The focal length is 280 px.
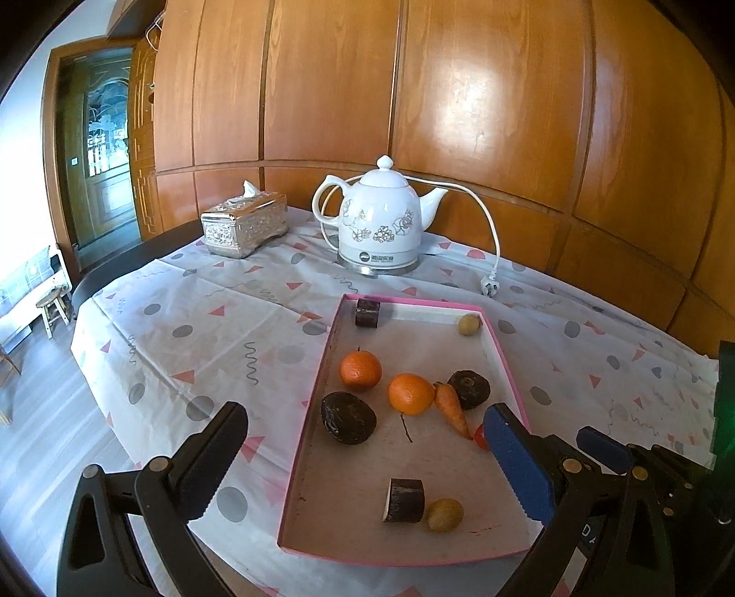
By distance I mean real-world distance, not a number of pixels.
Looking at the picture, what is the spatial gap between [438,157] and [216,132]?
2.295 ft

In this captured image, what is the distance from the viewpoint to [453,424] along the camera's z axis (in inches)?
9.03

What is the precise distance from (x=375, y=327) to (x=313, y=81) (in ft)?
1.987

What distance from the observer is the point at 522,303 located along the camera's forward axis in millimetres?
434

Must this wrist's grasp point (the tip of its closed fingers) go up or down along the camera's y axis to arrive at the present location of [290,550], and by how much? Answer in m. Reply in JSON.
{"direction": "down", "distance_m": 0.100}

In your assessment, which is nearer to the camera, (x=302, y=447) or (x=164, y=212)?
(x=302, y=447)

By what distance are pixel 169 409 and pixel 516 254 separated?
2.053ft

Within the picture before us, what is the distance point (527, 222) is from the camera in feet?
1.542

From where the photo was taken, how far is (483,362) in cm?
30.7

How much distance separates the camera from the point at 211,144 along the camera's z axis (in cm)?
69.1

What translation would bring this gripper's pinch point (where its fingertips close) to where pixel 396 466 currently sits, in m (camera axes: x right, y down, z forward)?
(0.025, 0.082, 0.072)

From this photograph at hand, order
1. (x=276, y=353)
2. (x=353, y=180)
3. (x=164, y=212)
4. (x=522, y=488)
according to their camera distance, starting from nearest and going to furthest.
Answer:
(x=522, y=488) → (x=276, y=353) → (x=353, y=180) → (x=164, y=212)

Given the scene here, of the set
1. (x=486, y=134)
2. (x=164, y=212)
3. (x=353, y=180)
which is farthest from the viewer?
(x=164, y=212)

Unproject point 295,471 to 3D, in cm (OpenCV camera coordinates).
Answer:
(-4.8, 10.5, 17.1)

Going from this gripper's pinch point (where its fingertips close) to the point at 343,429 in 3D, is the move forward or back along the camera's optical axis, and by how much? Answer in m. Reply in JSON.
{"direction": "forward", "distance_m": 0.068}

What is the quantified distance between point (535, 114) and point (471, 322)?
424mm

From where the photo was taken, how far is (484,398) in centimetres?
24.7

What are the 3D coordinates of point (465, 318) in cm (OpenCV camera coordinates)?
(12.7, -0.1, 34.3)

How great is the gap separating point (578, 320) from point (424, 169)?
16.52 inches

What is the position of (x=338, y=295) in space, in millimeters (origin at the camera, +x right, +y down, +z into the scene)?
(-39, -34, 406)

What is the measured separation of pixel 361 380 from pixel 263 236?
0.430 metres

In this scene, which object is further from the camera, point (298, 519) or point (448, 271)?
point (448, 271)

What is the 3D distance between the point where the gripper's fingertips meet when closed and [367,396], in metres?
0.135

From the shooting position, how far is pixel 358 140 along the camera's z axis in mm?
532

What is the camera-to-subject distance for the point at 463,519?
0.164 meters

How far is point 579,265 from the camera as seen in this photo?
1.484 ft

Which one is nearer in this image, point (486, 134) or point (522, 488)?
point (522, 488)
